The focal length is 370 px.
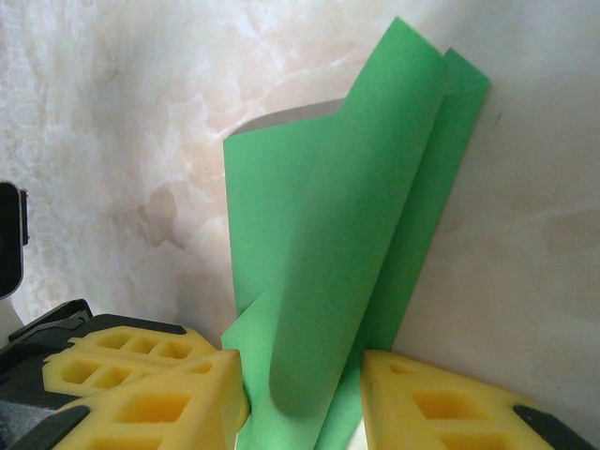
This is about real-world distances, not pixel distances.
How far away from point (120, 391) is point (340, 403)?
5.3 cm

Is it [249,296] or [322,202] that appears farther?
[249,296]

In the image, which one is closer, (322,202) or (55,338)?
(322,202)

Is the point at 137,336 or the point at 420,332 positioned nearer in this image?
the point at 420,332

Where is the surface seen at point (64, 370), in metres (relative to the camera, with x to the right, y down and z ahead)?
(-0.075, 0.045, 0.117)

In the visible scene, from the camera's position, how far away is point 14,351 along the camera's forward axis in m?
0.128

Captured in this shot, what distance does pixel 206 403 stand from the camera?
6.5cm

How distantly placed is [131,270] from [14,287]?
0.205 feet

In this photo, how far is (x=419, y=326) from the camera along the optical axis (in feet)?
0.273

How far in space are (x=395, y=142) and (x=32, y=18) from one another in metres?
0.317

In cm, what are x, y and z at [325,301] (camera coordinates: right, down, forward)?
(0.5, 1.5, 7.8)

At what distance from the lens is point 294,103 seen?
0.100 metres

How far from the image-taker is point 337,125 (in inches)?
2.85

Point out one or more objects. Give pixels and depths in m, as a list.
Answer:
- paper (337,244): 0.074 m

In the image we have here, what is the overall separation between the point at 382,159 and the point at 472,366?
4.7 centimetres

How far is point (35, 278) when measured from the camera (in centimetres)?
39.5

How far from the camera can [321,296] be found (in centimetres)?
7.8

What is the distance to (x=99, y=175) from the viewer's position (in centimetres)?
21.2
